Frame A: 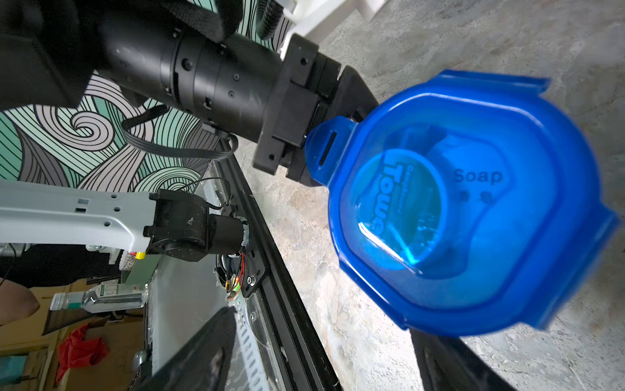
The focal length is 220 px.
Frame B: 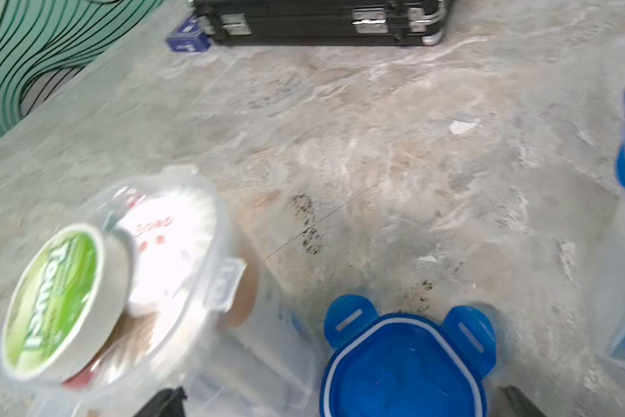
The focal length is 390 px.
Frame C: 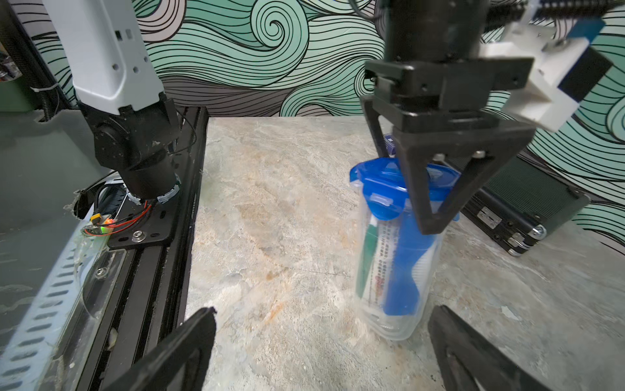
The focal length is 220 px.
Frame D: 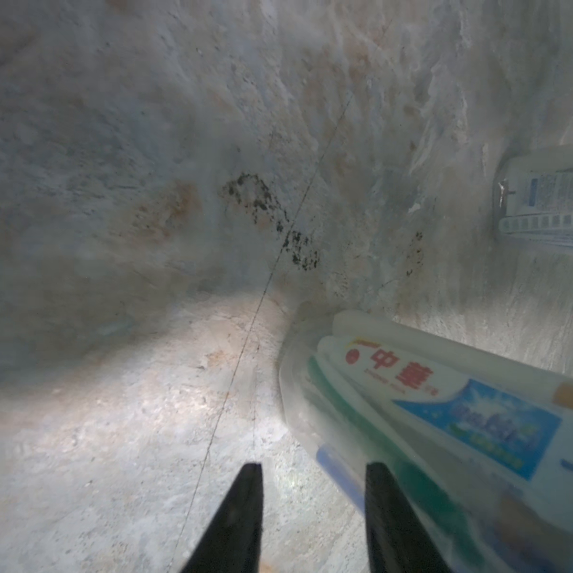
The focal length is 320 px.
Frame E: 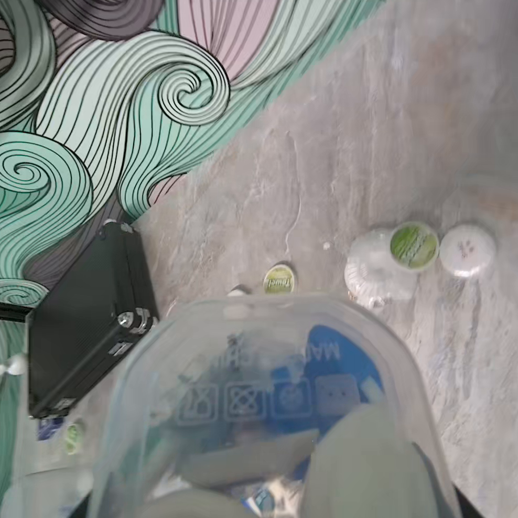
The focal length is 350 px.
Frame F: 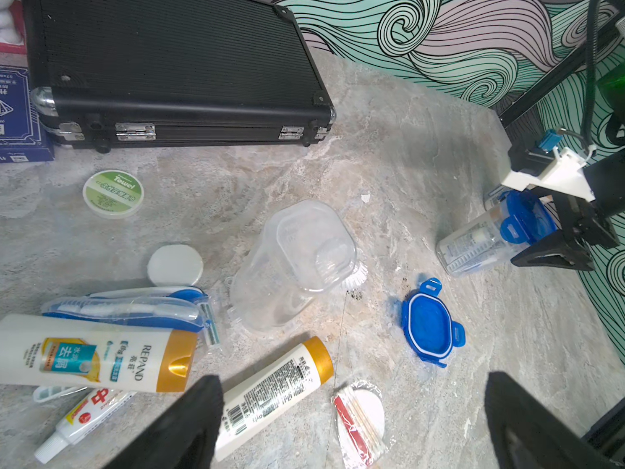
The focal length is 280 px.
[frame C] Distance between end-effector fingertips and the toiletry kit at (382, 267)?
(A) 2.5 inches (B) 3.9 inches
(B) 3.9 inches
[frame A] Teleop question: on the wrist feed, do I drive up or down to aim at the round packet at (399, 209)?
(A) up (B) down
(A) up
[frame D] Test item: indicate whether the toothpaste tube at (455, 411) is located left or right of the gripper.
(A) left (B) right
(B) right
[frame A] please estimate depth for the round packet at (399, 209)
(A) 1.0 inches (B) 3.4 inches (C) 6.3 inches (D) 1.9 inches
(B) 3.4 inches
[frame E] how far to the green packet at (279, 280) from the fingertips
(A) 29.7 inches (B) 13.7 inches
(B) 13.7 inches
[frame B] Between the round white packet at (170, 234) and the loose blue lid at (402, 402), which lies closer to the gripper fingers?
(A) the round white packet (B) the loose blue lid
(A) the round white packet
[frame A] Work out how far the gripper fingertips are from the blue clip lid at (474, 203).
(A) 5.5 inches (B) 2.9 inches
(B) 2.9 inches
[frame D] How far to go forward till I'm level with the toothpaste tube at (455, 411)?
0.5 inches
